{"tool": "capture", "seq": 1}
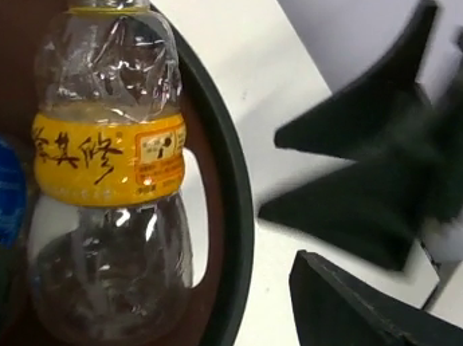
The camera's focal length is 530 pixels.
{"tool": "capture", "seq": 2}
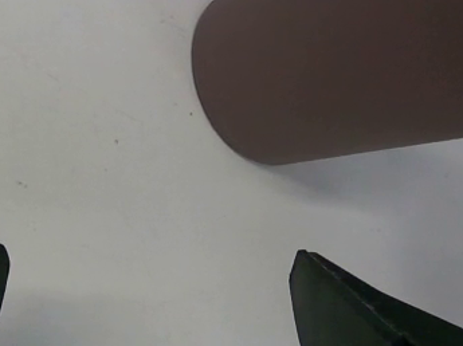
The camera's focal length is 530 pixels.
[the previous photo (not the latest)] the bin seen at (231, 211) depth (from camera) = 8.5 inches
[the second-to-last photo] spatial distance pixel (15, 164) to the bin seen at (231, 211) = 3.5 inches
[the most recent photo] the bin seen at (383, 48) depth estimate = 11.5 inches
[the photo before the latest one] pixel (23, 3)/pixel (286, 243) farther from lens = pixel (286, 243)
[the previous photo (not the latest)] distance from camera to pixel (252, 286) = 20.2 inches
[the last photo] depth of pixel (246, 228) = 17.2 inches
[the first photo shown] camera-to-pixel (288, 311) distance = 21.0 inches
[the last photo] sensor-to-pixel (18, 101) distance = 12.5 inches
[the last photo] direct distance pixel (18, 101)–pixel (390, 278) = 16.4 inches
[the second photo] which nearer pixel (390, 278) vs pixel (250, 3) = pixel (250, 3)
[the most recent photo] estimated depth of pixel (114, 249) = 13.7 inches
